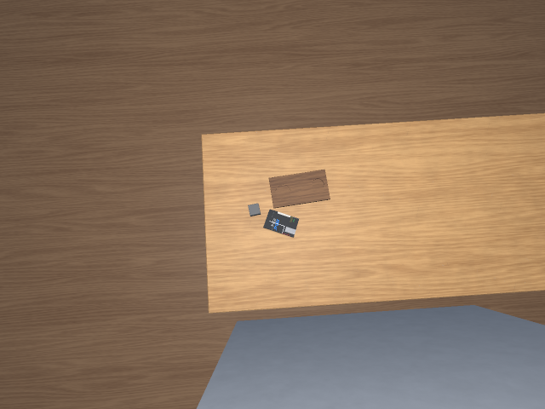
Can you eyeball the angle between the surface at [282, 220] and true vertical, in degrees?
64

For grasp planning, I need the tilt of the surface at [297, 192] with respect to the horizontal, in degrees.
0

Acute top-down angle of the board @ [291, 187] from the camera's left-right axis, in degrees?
9

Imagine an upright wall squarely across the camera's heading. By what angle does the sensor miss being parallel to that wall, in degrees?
83

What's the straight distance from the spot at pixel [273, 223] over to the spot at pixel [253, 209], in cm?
7

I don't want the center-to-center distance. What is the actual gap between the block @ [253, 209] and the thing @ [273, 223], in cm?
2

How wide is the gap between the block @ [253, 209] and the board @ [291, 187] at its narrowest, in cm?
4

